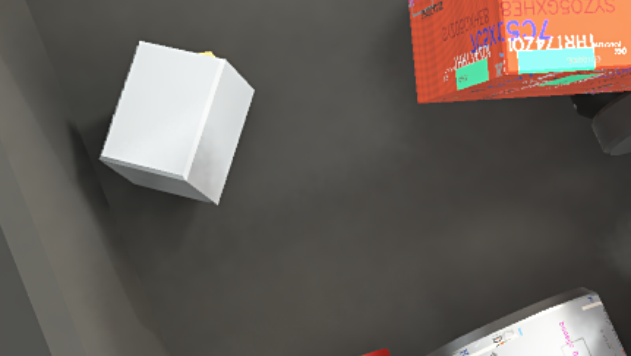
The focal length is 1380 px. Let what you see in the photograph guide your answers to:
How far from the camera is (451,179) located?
0.572m

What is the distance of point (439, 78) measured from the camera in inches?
17.54

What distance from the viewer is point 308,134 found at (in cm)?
58.5

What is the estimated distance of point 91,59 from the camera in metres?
0.605

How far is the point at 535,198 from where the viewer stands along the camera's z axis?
22.26 inches

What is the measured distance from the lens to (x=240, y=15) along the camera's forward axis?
59.8 centimetres

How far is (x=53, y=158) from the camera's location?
53.7 cm
